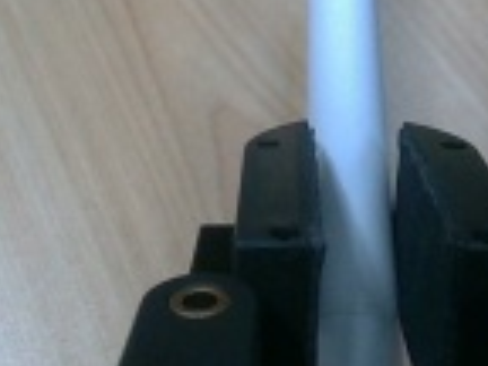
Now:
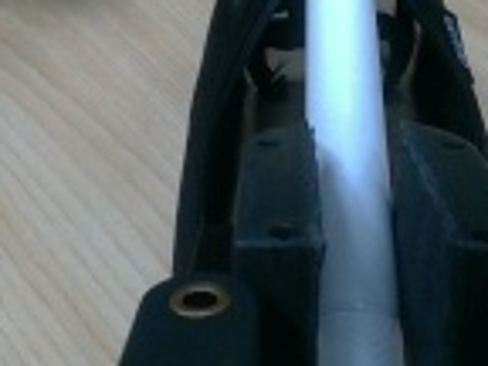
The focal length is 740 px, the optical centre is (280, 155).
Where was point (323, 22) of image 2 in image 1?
moved
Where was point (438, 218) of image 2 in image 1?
on the gripper
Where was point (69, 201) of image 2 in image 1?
out of view
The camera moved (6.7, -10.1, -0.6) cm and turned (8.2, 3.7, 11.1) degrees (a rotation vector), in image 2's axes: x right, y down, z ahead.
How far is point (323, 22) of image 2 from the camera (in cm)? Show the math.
Match in image 1: it moved, so can't triangulate
Estimated depth ~ 15.2 cm
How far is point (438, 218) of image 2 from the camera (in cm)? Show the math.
Match in image 1: it moves with the camera, so can't triangulate
Estimated depth ~ 8.1 cm
